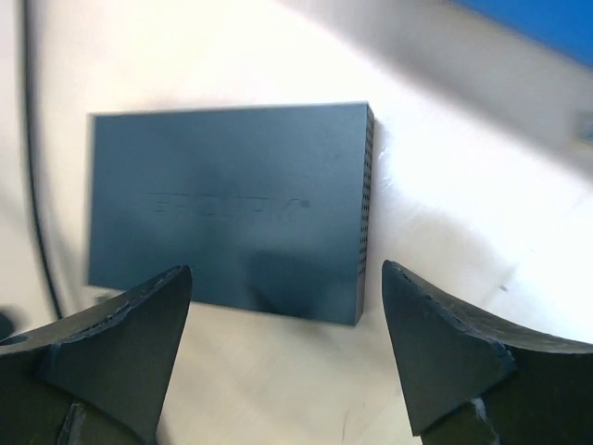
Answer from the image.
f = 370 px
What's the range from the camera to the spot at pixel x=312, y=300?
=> About 17.1 centimeters
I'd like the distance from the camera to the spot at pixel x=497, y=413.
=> About 6.5 centimeters
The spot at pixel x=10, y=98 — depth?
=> About 27.3 centimeters
